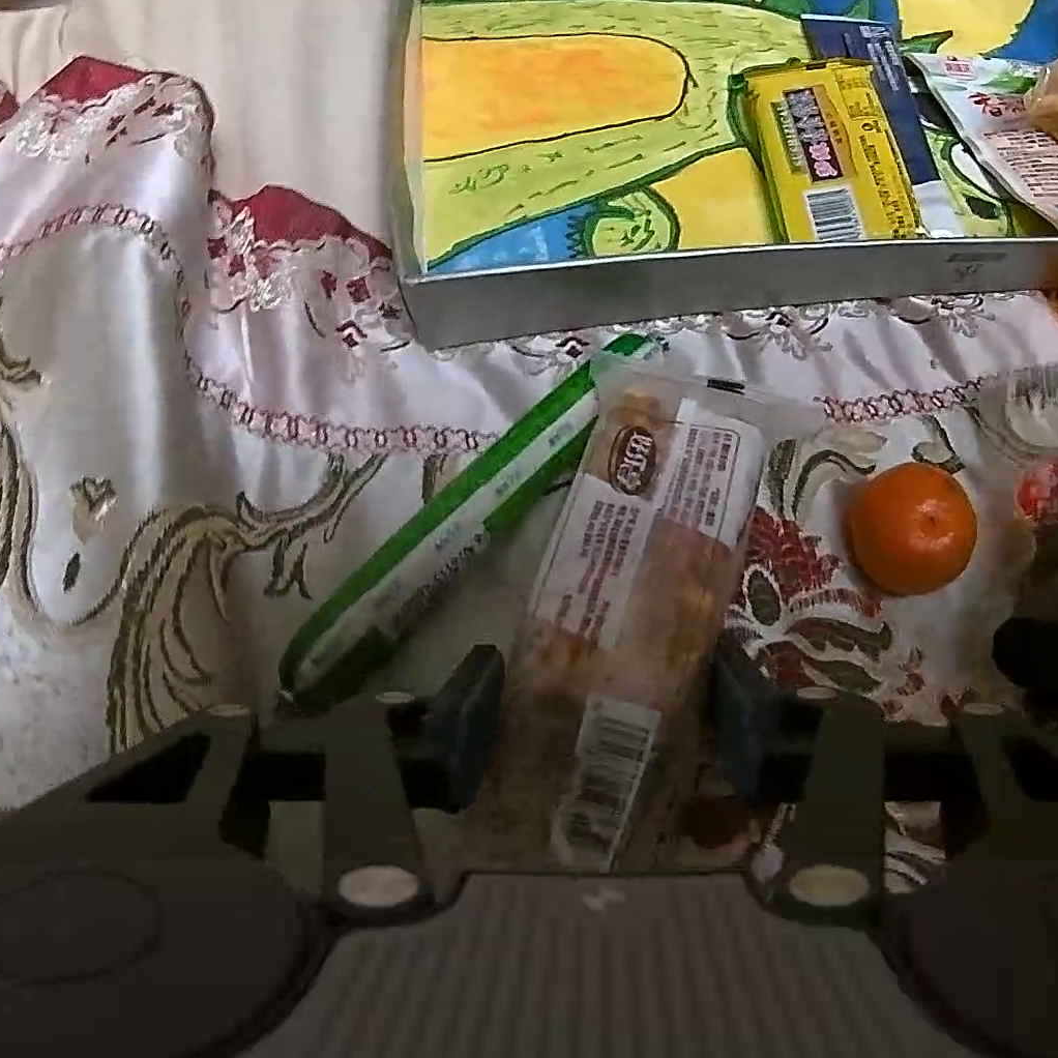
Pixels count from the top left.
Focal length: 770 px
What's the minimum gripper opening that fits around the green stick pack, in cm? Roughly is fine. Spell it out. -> two centimetres
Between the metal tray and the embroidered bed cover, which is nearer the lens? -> the embroidered bed cover
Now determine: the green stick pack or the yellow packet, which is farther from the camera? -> the yellow packet
